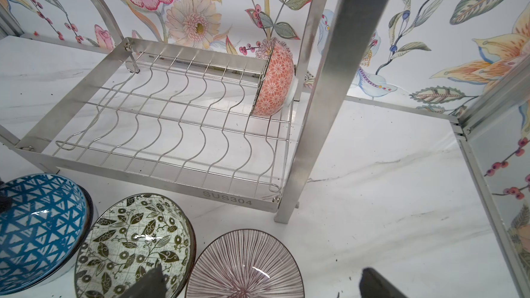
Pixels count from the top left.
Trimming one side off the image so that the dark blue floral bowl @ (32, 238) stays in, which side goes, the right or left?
right
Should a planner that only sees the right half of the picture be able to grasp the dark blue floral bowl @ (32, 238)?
no
